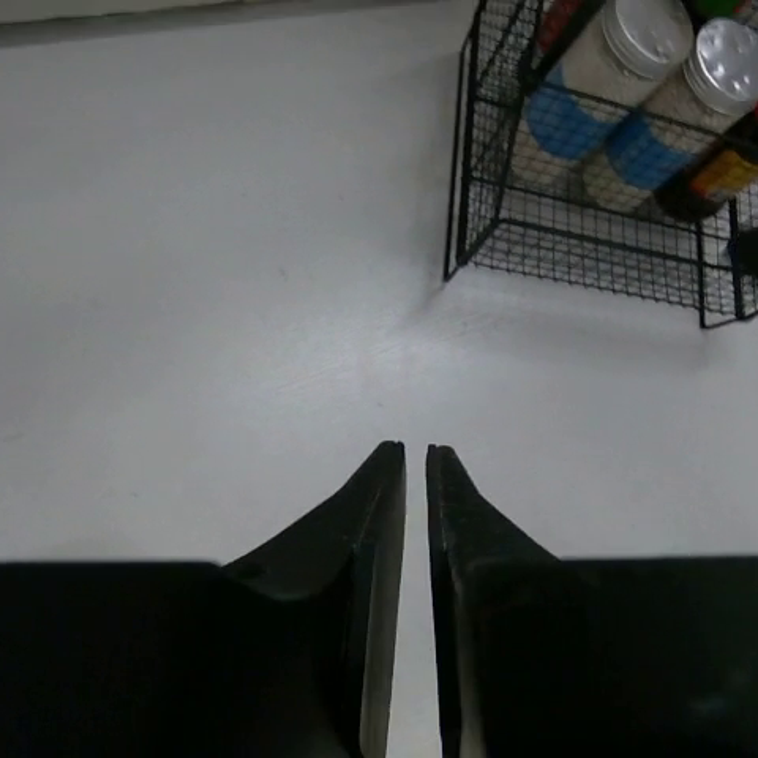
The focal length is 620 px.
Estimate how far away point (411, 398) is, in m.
0.466
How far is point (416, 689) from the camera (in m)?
0.423
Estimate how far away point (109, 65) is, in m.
0.453
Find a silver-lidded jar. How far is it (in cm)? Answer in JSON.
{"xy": [725, 78], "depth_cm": 36.7}
